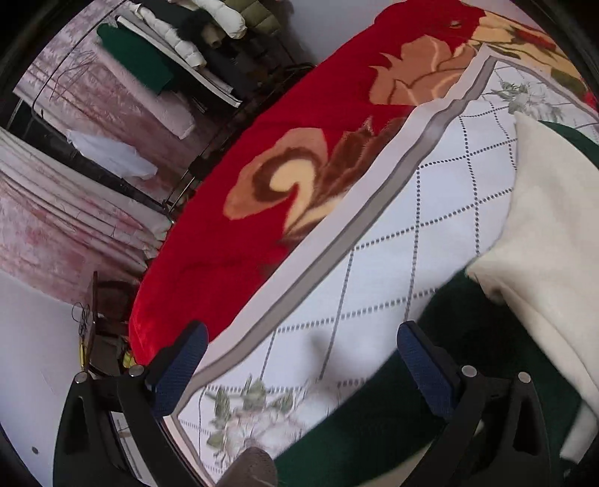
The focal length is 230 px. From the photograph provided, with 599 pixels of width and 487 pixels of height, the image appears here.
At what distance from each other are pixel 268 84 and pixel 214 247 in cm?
159.9

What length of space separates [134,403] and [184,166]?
1.548 m

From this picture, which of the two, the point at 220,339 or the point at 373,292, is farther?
the point at 220,339

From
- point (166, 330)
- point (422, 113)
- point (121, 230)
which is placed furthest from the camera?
point (121, 230)

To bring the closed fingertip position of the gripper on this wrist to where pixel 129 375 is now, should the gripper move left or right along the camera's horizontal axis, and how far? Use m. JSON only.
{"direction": "left", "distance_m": 0.061}

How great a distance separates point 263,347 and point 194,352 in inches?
4.56

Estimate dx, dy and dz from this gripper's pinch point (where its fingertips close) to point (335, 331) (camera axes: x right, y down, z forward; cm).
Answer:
(2.6, 2.6, 4.5)

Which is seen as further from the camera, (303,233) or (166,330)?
(166,330)

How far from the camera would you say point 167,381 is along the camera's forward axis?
6.3 cm

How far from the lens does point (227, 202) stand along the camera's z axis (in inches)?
11.76

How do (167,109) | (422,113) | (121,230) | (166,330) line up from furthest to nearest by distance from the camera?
(121,230) > (167,109) > (166,330) > (422,113)

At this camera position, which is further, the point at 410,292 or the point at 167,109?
the point at 167,109

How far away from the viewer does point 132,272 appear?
131.7 cm

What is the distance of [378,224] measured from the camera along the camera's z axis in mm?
192

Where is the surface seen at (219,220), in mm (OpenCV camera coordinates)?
(-113, -46, 293)

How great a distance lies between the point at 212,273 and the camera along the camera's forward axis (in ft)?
0.872

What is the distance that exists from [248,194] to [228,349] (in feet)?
0.612

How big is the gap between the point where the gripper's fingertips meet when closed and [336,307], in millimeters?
60

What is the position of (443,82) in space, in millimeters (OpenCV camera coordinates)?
(201, -248, 217)

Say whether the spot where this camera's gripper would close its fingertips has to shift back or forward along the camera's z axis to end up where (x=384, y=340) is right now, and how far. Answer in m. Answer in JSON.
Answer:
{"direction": "forward", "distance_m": 0.024}

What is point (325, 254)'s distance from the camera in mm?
206

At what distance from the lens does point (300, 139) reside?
0.914ft

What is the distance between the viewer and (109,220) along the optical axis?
1.065m

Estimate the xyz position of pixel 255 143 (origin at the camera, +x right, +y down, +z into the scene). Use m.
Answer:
(-0.075, -0.172, 0.324)

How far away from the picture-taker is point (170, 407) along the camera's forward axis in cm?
6.1

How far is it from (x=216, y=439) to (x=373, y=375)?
0.183m

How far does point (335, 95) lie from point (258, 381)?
386 mm
